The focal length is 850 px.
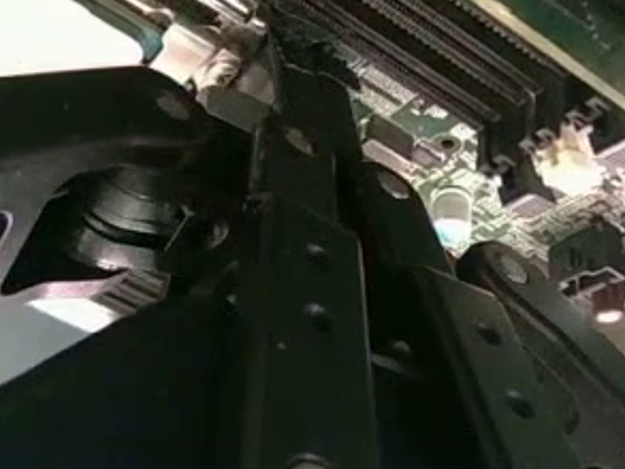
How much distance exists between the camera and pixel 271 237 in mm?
91

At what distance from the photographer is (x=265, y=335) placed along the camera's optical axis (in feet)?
0.25

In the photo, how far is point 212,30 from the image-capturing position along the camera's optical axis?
0.15m

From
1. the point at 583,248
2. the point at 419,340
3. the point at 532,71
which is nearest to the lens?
the point at 419,340

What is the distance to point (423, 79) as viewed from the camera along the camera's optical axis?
0.497ft

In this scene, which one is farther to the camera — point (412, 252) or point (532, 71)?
point (532, 71)

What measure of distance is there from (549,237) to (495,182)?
0.82 inches

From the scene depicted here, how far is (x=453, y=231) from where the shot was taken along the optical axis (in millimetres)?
178

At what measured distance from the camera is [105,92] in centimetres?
10.4

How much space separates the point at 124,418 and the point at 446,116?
0.11 metres

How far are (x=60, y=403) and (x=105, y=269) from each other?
0.145ft

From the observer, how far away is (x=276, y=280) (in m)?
0.09

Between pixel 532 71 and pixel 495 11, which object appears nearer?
pixel 495 11

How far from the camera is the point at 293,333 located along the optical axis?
0.260ft

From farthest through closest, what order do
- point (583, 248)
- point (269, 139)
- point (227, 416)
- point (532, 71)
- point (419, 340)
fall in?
1. point (583, 248)
2. point (532, 71)
3. point (269, 139)
4. point (419, 340)
5. point (227, 416)

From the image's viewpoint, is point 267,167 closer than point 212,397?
No

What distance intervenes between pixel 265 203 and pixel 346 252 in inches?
0.42

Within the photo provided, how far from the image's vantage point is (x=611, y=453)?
0.10 meters

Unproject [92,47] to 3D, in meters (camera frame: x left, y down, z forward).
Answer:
(0.040, -0.034, 0.150)

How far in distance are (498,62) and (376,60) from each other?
21mm

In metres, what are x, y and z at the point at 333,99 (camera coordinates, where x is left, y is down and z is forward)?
(-0.003, -0.022, 0.138)

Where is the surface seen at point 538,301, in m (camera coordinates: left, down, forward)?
(-0.030, 0.009, 0.117)

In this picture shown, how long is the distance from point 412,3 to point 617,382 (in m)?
0.07
